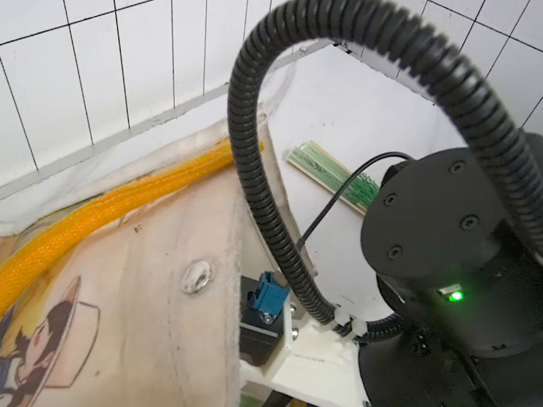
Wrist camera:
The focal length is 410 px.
Prompt: Let me check the distance from pixel (296, 117) to pixel (516, 403). [inches]
Response: Looks like 17.9 inches.

Prompt: Does pixel (80, 184) or pixel (296, 117) sit farther from the camera?
Response: Pixel (296, 117) sits farther back.

Prompt: Which is further into the scene, pixel (104, 86) or pixel (516, 403)?
Response: That's pixel (104, 86).

Prompt: In three-dimensional space, how far apart are pixel (152, 91) and pixel (84, 58) in inches?
Response: ~4.5 inches

Prompt: Looking at this photo, what's the depth of pixel (152, 91) in inches?
Response: About 21.7 inches.

Prompt: Say which is more distant from the camera: pixel (282, 298) or pixel (84, 58).
Response: Farther: pixel (84, 58)

